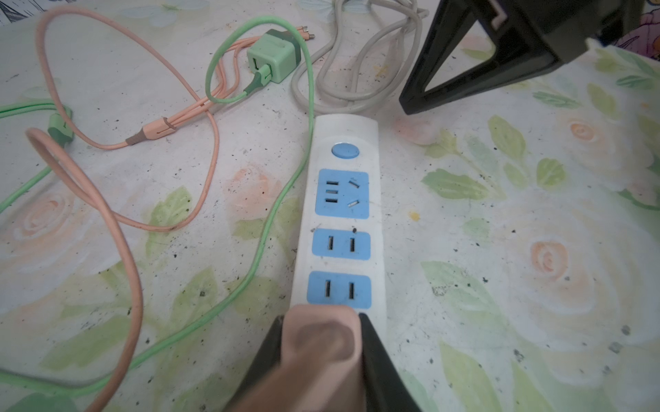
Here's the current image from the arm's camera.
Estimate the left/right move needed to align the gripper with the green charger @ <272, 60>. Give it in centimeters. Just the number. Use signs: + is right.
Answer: -4.7
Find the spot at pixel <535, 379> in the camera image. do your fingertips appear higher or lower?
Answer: higher
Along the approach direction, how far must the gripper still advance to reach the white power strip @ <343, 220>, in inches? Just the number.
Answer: 2.4
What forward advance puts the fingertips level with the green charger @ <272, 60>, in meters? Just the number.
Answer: 0.207
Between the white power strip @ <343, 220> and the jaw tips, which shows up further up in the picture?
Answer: the white power strip @ <343, 220>
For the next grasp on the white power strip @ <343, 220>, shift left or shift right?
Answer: right
